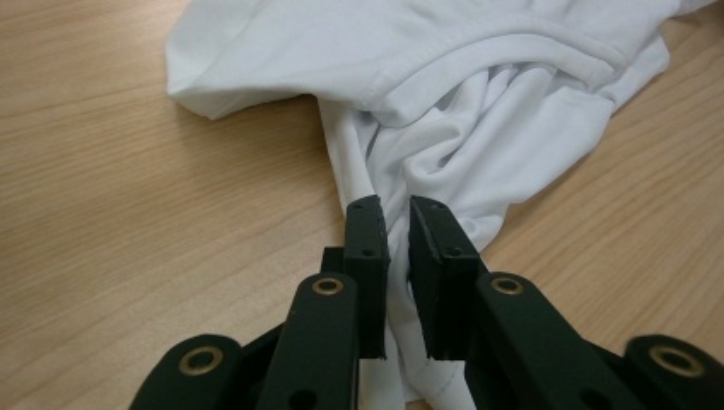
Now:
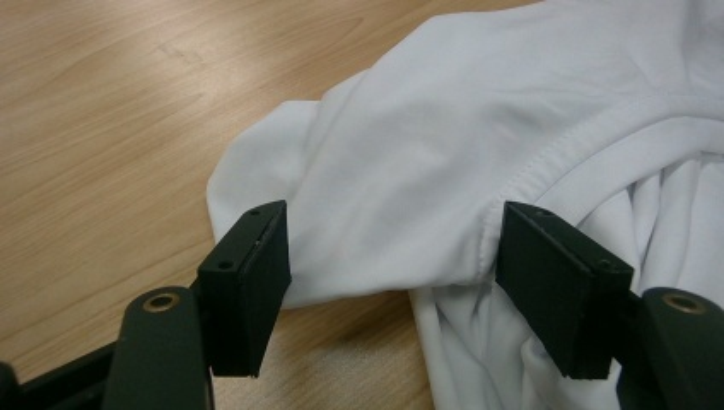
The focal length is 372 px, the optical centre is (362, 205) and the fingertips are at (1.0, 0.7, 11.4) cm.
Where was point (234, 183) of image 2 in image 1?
[190, 39]
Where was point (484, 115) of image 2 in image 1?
[394, 4]
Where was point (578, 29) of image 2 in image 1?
out of view
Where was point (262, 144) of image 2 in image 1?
[214, 8]
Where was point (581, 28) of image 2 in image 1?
out of view
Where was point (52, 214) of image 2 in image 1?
[24, 41]
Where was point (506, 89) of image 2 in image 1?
out of view
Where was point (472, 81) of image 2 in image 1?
out of view
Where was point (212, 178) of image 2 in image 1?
[170, 37]
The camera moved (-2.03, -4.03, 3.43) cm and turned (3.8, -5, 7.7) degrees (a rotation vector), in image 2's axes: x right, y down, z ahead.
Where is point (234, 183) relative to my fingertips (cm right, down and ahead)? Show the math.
In image 1: (190, 39)
Lens distortion: small
Corrected for the turn = (190, 39) rotated by (-3.8, 5, -7.7) degrees = (214, 94)
Parallax in y = 94 - 183 = -89 px
Pixels from centre = 94 - 205 = -111 px
Depth = (focal length * move down - pixels from centre * move ahead) / parallax = (372 * (-4.03) - (-111) * 3.43) / (-89) = (-1499.16 - (-380.73)) / (-89) = -1118.43 / (-89) = 12.6 cm
Right of the camera = (x - centre x) * depth / focal length = (234 - 362) * 12.6 / 372 = -4.3 cm
Down from the camera = (y - centre y) * depth / focal length = (183 - 205) * 12.6 / 372 = -0.7 cm
Offset = (right, down, depth) - fingertips = (-4.3, -0.7, 12.6) - (1.0, 0.7, 11.4) = (-5.3, -1.4, 1.2) cm
Between the fingers? no
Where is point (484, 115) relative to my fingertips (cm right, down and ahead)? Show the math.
In image 1: (394, 4)
Lens distortion: small
Corrected for the turn = (394, 4) rotated by (-3.8, 5, -7.7) degrees = (400, 29)
Parallax in y = 29 - 115 = -86 px
Pixels from centre = 29 - 205 = -176 px
Depth = (focal length * move down - pixels from centre * move ahead) / parallax = (372 * (-4.03) - (-176) * 3.43) / (-86) = (-1499.16 - (-603.68)) / (-86) = -895.48 / (-86) = 10.4 cm
Right of the camera = (x - centre x) * depth / focal length = (484 - 362) * 10.4 / 372 = 3.4 cm
Down from the camera = (y - centre y) * depth / focal length = (115 - 205) * 10.4 / 372 = -2.5 cm
Offset = (right, down, depth) - fingertips = (3.4, -2.5, 10.4) - (1.0, 0.7, 11.4) = (2.4, -3.2, -1.0) cm
Between the fingers? no
